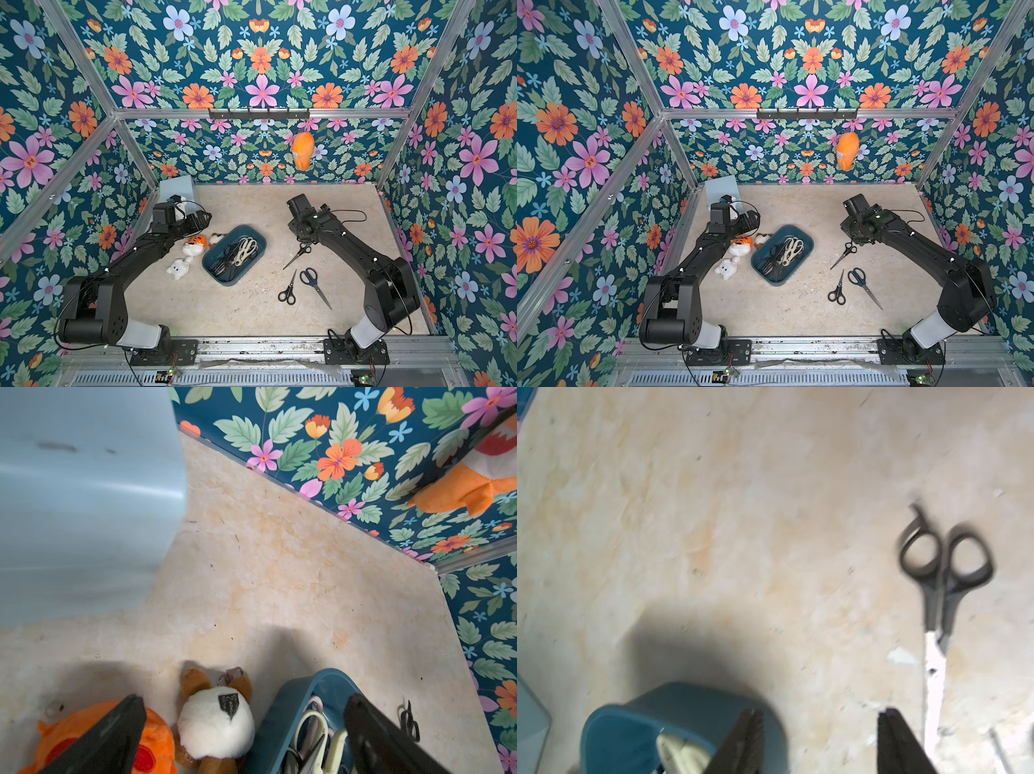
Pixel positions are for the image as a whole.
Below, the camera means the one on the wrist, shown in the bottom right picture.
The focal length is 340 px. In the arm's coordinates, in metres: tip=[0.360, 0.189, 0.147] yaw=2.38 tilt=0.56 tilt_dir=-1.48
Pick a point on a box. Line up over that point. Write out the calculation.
Box: at (625, 741)
Where the gripper would land: (900, 601)
Offset right in the picture ≈ -0.217 m
Offset up in the picture ≈ -0.131 m
Picture right, in the arm's axes = (cos(yaw), sin(yaw)) = (cos(2.38), sin(2.38)) = (-0.724, 0.690)
Picture up, in the arm's axes = (-sin(yaw), cos(yaw)) = (-0.690, -0.724)
Move = offset right × picture right + offset up × picture up = -0.217 × (-0.724, 0.690) + (-0.131) × (-0.690, -0.724) = (0.247, -0.055) m
New position = tip + move = (0.360, 0.189) + (0.247, -0.055) = (0.607, 0.134) m
Distance to move = √(0.247² + (-0.055)²) = 0.253 m
Lined up to begin with (within 0.02 m)? 0.253 ≥ 0.02, so no
